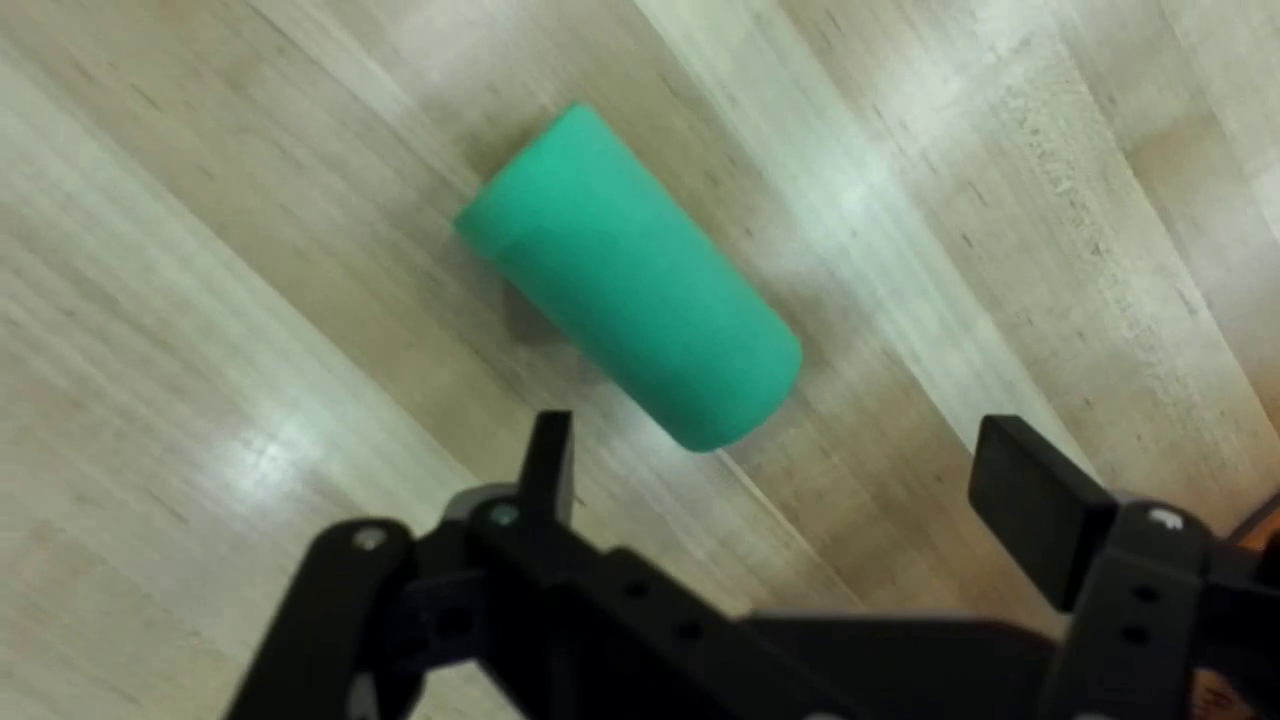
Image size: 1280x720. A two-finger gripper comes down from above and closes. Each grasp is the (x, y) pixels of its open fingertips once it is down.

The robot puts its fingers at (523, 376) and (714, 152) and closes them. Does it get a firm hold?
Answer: Yes

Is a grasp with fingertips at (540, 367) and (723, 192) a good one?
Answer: Yes

